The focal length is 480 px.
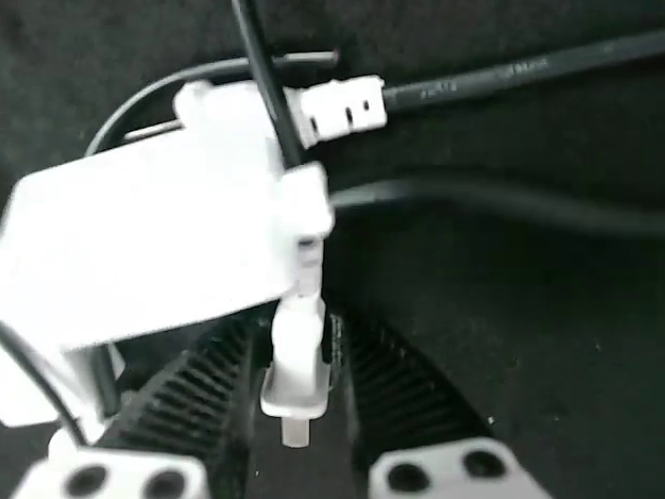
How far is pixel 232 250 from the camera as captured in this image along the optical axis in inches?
3.35

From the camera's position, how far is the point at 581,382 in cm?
14.1

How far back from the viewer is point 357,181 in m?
0.111

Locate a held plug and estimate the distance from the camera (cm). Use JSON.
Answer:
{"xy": [296, 367], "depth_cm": 10.7}

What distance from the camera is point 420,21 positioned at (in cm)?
9.5

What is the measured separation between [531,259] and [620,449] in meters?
0.081

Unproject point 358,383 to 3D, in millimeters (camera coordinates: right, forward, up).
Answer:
(5, 99, -27)

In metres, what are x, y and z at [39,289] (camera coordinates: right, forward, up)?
(-0.052, 0.086, -0.007)

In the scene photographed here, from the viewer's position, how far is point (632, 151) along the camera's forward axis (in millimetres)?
106

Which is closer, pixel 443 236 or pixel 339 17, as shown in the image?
pixel 339 17

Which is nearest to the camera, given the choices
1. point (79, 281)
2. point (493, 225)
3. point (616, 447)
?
point (79, 281)

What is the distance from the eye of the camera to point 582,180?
11.0 cm

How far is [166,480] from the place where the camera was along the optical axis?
74 millimetres

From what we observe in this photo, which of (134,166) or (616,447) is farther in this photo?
(616,447)

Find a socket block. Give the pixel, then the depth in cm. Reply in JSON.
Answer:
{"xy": [153, 250], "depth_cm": 8.5}

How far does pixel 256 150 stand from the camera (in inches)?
3.49

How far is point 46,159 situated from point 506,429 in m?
0.149

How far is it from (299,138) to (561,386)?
107 mm

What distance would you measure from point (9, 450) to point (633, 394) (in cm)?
20.4
